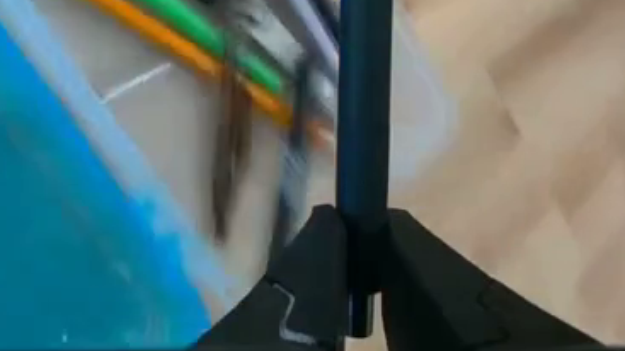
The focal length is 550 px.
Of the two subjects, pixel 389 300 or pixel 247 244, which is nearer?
pixel 389 300

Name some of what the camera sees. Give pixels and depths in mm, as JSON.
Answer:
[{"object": "dark pen", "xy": [366, 28], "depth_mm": 93}]

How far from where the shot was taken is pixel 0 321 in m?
0.192

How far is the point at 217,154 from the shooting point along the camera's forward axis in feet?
0.806

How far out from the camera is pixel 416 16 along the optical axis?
290 millimetres

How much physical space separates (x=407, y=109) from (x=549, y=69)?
119 mm

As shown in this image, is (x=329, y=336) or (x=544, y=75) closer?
(x=329, y=336)

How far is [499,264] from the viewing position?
291 mm

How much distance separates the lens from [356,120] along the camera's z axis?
3.76 inches

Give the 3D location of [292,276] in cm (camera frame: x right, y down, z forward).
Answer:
(-0.3, 1.4, 7.7)

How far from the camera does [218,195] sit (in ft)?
0.796

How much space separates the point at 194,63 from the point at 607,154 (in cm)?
27.0

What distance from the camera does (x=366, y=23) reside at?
0.093 meters

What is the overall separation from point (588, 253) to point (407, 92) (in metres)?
0.153

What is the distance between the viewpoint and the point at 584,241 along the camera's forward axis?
0.330m

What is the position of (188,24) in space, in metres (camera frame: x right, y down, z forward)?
(-0.053, -0.064, 0.229)

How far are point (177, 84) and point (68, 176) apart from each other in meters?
0.063

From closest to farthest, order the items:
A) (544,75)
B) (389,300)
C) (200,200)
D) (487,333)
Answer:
1. (487,333)
2. (389,300)
3. (200,200)
4. (544,75)
